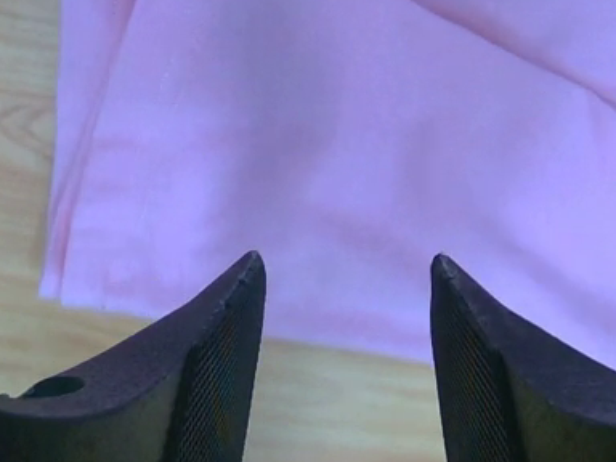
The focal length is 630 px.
Query: is the spot at pixel [603, 217] closer than 10 centimetres to the camera
Result: No.
Query: How far does the spot at pixel [363, 414] lie from the point of view of this shot?
Result: 26.6 centimetres.
Query: Which is closest to the camera between the spot at pixel [244, 262] and the spot at pixel [541, 287]?
Result: The spot at pixel [244, 262].
Query: I need to know: is the spot at pixel [477, 331] nearer the camera than the spot at pixel [320, 207] is?
Result: Yes.
